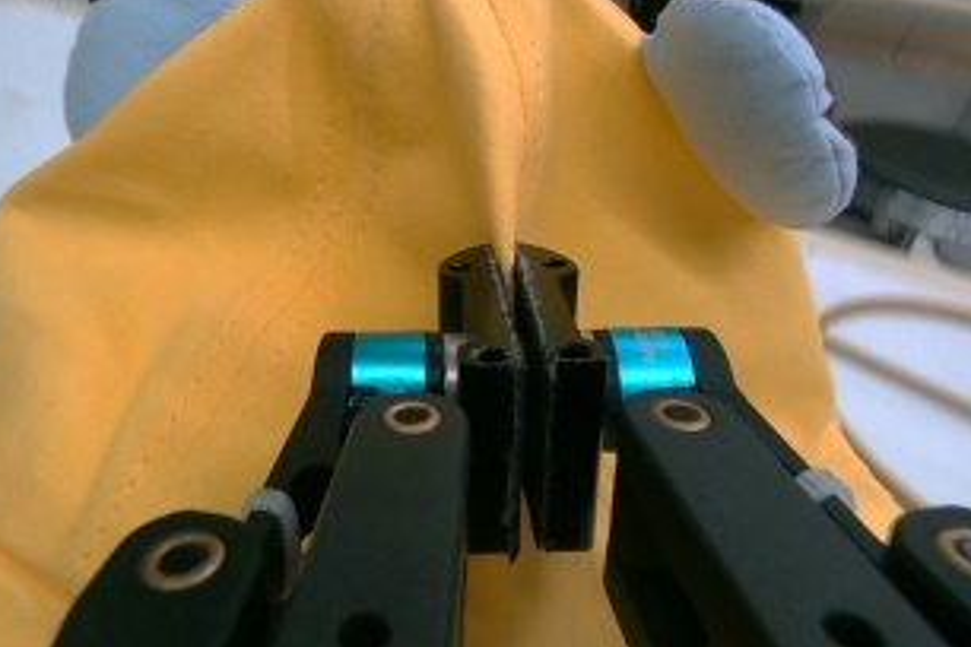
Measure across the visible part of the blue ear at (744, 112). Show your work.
Real size ≈ 2.9 cm
Edge pixels: (690, 144), (819, 70)
Apparent size = √((819 − 690)² + (144 − 70)²) = 149 px
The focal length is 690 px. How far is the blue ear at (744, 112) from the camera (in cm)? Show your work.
Depth = focal length × real size ÷ apparent size = 690 × 2.9 ÷ 149 = 13.4 cm
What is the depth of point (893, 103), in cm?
151.6
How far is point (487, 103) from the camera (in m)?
0.133
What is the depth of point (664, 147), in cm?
16.1
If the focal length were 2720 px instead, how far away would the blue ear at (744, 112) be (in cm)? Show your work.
Depth = focal length × real size ÷ apparent size = 2720 × 2.9 ÷ 149 = 52.9 cm
